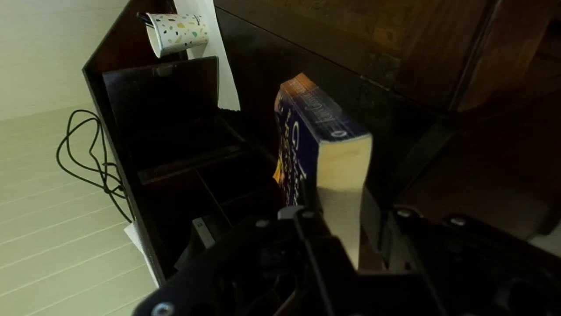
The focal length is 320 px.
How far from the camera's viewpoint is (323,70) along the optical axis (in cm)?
41.0

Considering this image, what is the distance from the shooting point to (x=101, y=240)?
0.810m

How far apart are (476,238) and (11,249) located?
3.280ft

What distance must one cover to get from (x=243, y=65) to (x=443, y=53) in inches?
15.75

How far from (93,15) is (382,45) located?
134.4cm

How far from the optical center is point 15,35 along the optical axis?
115.4 cm

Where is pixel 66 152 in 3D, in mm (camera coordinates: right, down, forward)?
(-740, -25, 1105)

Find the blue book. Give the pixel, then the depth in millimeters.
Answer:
[324, 140], 149 millimeters

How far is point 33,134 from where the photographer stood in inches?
46.77

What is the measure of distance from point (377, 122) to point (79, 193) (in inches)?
36.31

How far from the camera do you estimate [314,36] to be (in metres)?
0.406

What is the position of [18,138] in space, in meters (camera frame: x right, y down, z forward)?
(-0.952, -0.080, 1.162)

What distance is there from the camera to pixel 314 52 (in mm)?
418

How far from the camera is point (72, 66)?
4.278 ft

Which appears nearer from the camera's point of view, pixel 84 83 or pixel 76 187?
pixel 76 187

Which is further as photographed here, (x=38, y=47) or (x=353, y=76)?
(x=38, y=47)

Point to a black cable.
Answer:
(105, 188)

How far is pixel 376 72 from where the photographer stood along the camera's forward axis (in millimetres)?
338

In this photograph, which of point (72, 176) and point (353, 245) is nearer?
point (353, 245)
